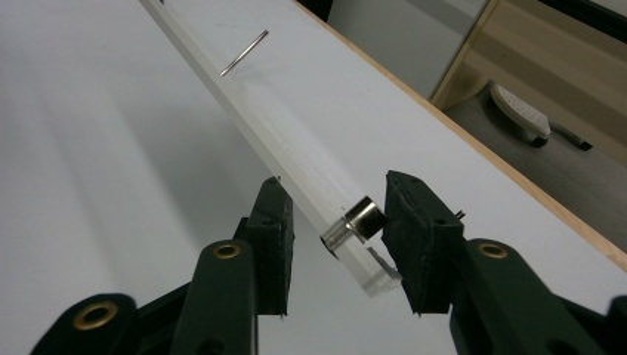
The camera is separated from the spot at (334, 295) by 0.246 m.
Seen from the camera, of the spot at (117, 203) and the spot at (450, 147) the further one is the spot at (450, 147).
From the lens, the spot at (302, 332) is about 0.223 m away.
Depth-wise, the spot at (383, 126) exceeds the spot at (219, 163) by 0.099 m.
